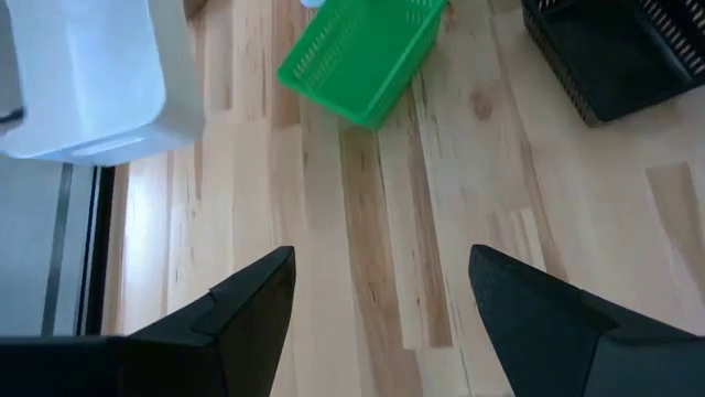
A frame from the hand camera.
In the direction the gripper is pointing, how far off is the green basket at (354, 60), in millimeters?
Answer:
344
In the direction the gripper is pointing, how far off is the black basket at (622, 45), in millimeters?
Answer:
265
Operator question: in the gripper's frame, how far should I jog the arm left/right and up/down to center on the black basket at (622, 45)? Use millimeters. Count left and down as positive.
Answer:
[-240, -80]
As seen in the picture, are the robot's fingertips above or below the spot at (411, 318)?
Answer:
Above.
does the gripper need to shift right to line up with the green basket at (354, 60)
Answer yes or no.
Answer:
No.
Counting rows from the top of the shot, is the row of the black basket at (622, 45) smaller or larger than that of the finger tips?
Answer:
Smaller.
